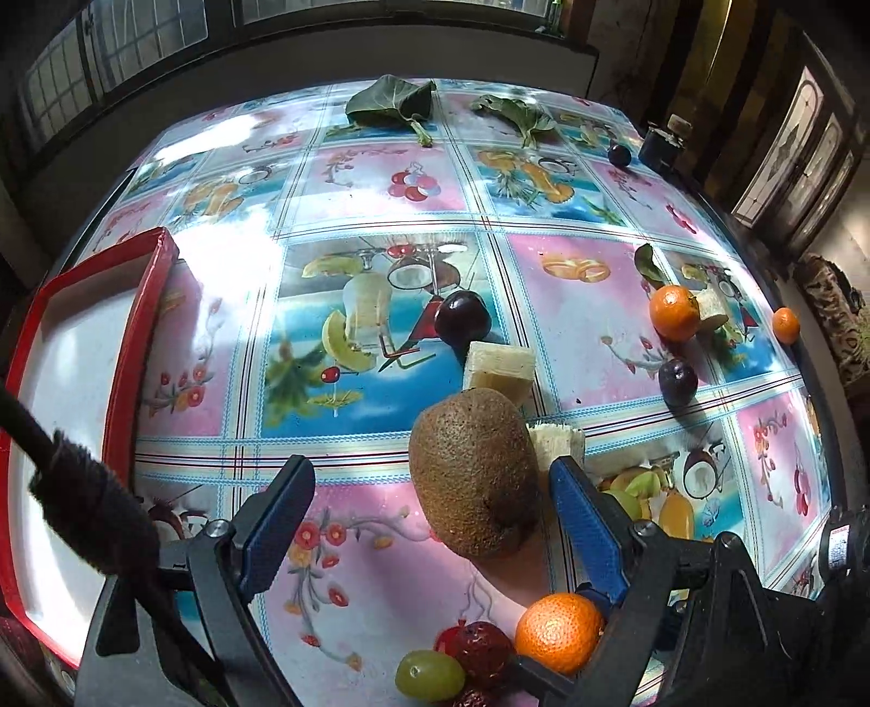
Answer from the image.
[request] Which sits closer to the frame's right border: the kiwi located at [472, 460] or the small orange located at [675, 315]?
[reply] the small orange
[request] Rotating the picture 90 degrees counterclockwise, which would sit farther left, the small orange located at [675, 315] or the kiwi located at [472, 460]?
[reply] the small orange
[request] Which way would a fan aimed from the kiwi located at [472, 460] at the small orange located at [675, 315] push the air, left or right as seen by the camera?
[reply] right
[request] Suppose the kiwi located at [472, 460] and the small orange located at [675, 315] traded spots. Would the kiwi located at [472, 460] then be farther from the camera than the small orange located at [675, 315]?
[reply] yes
